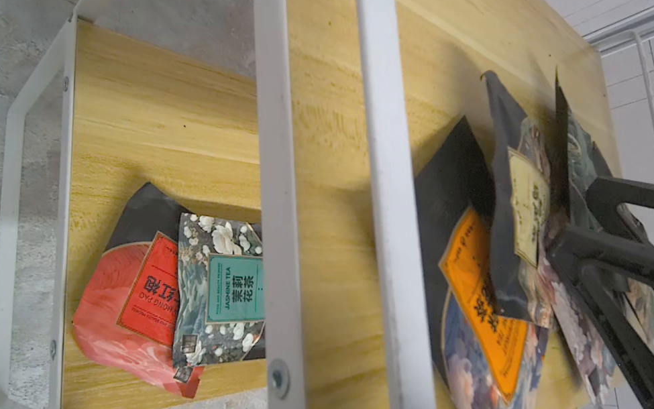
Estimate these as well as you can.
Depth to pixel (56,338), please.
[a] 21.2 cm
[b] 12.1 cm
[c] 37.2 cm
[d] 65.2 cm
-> a
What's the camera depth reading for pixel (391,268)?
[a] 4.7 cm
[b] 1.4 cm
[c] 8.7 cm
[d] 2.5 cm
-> c
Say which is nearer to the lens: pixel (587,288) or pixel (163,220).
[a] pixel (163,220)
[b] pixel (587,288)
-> b
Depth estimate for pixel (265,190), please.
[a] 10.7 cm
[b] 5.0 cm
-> a
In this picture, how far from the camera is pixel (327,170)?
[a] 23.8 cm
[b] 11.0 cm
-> b
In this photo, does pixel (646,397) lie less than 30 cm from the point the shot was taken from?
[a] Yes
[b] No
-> a
